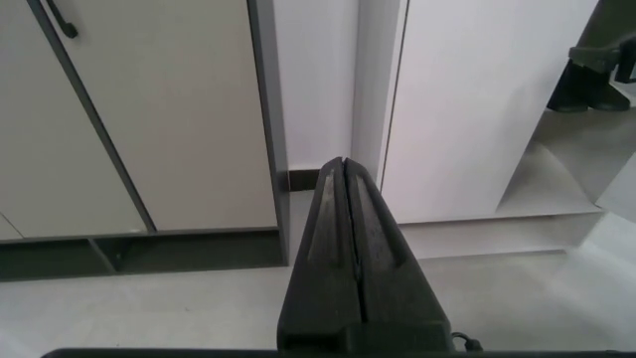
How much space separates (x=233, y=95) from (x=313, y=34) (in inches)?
11.53

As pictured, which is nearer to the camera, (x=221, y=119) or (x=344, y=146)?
(x=221, y=119)

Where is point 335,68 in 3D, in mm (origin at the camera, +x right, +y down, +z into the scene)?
(47, -250, 693)

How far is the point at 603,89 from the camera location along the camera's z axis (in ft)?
1.840

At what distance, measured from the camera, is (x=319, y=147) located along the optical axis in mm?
826

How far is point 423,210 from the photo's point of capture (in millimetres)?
629

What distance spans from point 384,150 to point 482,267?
41.5cm

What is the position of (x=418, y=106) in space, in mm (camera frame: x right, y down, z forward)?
(156, -115, 478)

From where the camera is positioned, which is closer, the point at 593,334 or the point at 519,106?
the point at 519,106

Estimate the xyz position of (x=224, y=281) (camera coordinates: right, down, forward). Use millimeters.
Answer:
(-192, 209, 694)

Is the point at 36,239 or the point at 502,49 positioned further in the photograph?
the point at 36,239

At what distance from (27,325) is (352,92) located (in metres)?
0.816

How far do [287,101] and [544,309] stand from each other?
69.8 centimetres

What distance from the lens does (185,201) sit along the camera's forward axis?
56.8 cm

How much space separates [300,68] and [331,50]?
0.075 meters

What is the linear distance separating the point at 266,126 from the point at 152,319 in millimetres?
459

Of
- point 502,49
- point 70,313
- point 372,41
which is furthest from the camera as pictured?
point 70,313

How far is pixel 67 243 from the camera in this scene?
723 mm

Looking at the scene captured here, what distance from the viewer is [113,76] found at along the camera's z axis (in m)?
0.421

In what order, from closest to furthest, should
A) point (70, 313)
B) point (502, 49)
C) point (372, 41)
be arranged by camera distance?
point (502, 49) → point (372, 41) → point (70, 313)

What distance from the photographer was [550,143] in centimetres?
75.0

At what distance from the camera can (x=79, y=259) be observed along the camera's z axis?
2.284ft

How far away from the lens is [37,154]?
49.1 cm
